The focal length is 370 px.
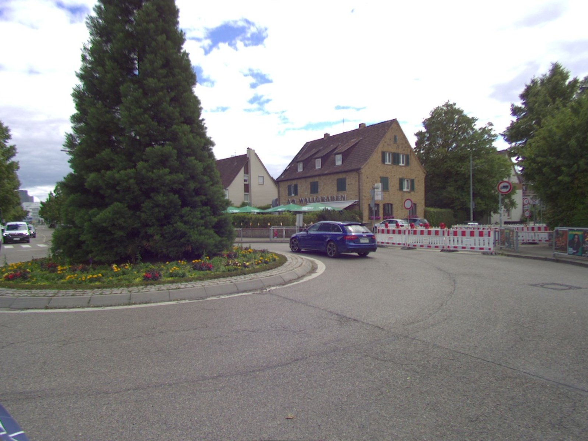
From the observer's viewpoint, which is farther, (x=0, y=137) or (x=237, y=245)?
(x=0, y=137)

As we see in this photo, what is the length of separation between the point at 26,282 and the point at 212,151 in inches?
261

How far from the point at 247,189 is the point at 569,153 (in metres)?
45.0

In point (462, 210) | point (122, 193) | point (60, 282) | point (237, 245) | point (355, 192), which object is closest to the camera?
point (60, 282)

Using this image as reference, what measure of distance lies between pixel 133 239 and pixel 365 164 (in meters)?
30.5

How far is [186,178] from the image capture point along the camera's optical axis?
35.8 ft

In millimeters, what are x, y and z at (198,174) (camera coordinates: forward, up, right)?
(11294, 1405, -2985)

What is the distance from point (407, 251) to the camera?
61.4 ft

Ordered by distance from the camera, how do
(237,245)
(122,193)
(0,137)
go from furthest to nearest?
(0,137)
(237,245)
(122,193)

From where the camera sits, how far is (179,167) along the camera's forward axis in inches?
433

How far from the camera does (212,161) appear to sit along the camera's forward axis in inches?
470

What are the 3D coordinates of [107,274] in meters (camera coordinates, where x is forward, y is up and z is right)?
(8.84, -1.29, -4.59)

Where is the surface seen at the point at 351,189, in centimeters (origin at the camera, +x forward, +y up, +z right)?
(3911, 316, 607)

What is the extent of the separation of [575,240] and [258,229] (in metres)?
18.2

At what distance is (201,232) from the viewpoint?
1099cm

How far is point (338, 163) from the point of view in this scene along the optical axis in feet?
137

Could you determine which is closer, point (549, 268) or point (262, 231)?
point (549, 268)

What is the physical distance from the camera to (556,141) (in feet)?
54.5

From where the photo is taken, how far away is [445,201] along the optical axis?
163ft

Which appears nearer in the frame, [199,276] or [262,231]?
[199,276]

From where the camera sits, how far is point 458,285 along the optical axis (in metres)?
8.46

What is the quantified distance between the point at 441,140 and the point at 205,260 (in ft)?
155

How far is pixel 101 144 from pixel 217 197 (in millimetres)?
3759
